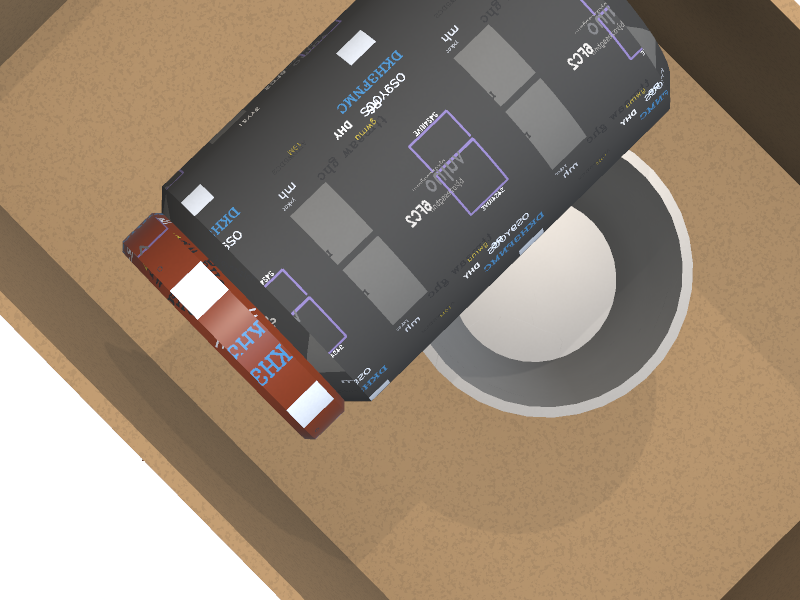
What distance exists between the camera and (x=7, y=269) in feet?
2.027

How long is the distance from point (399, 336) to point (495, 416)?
155 millimetres

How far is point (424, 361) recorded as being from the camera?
0.736 m

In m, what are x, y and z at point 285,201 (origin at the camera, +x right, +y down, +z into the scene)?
(-0.029, -0.025, 0.571)

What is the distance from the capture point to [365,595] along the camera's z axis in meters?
0.687

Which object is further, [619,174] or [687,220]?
[687,220]

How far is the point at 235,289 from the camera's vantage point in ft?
1.878

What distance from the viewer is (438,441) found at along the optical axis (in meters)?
0.735

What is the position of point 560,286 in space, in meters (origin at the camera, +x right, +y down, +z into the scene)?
(0.052, -0.004, 0.732)

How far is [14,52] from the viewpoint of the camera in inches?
29.14

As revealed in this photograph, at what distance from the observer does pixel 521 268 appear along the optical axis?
0.732m

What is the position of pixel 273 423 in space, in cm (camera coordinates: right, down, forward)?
(-4.2, 4.1, 73.6)

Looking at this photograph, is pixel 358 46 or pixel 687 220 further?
pixel 687 220

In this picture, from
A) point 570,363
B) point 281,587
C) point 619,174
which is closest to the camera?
point 281,587

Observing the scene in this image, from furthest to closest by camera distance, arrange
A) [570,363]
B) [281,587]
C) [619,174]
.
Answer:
[570,363], [619,174], [281,587]

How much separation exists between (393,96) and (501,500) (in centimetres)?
20.2

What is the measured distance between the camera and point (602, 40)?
1.895 feet

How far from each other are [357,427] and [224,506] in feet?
0.500

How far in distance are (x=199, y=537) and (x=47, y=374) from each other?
7.4cm

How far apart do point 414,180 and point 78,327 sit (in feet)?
0.412

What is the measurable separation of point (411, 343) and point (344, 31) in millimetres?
84

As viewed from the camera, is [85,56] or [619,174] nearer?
[619,174]

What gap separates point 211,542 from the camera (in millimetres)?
738
